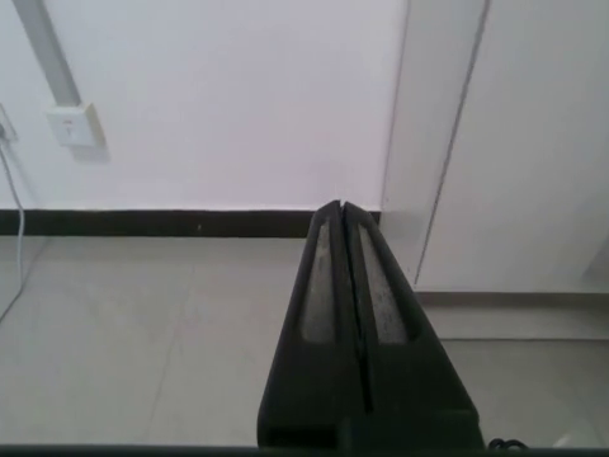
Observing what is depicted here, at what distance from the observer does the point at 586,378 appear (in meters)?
0.61

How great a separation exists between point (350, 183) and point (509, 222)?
304 mm

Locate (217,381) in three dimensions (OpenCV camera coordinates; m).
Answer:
(-0.126, 0.220, 0.592)

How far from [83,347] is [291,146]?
0.45 m

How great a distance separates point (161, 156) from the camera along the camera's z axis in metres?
0.69

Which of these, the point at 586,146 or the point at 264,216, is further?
the point at 264,216

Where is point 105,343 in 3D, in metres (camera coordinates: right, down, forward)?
(-0.308, 0.177, 0.634)

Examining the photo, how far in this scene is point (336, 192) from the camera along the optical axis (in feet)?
2.42

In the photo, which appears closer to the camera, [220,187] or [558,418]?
[558,418]

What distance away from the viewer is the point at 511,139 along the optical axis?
0.41 meters

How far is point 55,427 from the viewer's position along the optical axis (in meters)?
0.54

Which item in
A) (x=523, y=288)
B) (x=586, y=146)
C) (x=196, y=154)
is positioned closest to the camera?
(x=586, y=146)

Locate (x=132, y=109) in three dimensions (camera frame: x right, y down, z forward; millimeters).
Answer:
(-267, -183, 640)

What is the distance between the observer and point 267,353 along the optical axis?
0.62m

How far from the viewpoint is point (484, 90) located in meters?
0.37

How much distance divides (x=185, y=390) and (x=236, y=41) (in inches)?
19.54

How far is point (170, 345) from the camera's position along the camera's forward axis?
0.63 meters

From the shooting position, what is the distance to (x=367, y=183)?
72.8 cm

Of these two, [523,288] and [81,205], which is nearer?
[523,288]

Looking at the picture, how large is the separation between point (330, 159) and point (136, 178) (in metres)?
0.34

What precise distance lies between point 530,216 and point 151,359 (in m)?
0.55

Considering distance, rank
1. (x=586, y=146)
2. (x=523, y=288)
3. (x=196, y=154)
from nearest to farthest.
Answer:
(x=586, y=146) < (x=523, y=288) < (x=196, y=154)

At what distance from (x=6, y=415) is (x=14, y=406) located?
0.01 meters
